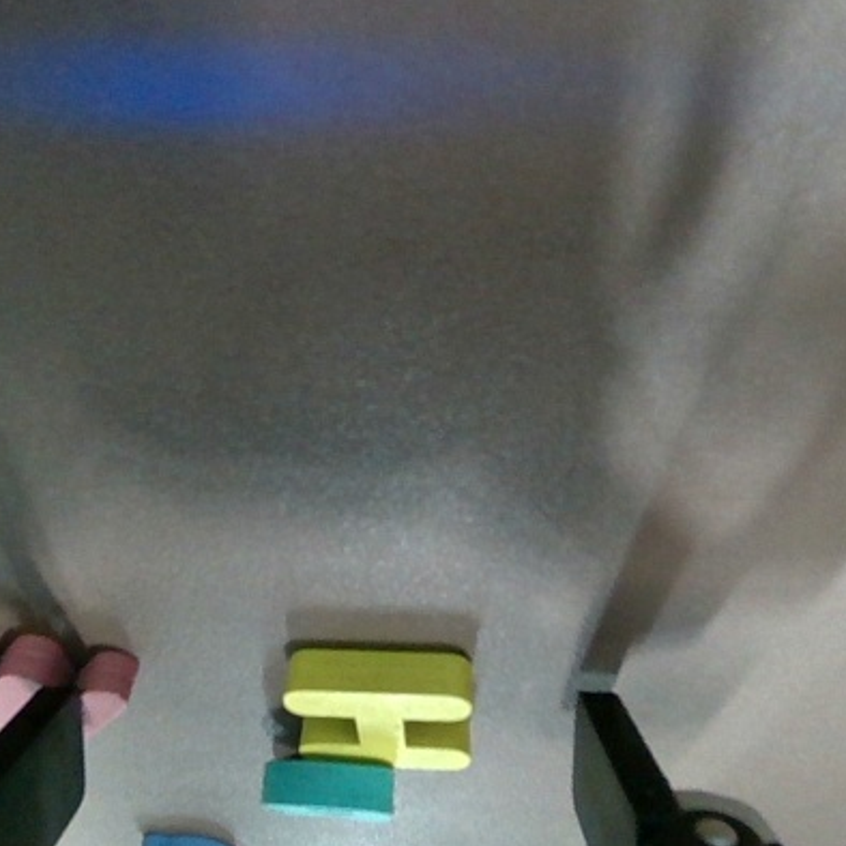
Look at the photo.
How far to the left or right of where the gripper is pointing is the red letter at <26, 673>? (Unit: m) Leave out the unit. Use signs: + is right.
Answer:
-0.051
